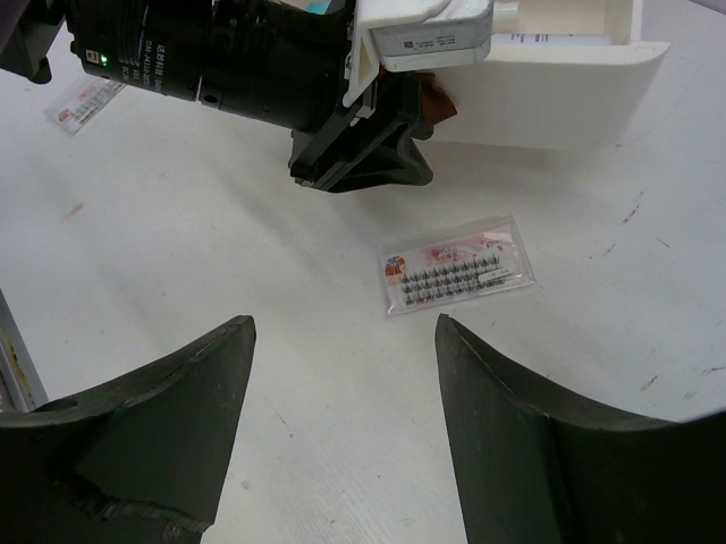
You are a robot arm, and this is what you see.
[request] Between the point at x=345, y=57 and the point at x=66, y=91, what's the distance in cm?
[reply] 55.3 cm
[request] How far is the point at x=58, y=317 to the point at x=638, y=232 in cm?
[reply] 52.5 cm
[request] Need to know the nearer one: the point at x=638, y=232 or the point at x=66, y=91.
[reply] the point at x=638, y=232
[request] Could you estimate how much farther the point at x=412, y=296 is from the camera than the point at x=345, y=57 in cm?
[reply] 15.9 cm
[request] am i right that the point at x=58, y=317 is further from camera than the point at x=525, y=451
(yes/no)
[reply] yes
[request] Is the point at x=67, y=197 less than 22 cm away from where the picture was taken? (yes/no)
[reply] no
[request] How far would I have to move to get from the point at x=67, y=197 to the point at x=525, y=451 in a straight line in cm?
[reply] 56.8 cm
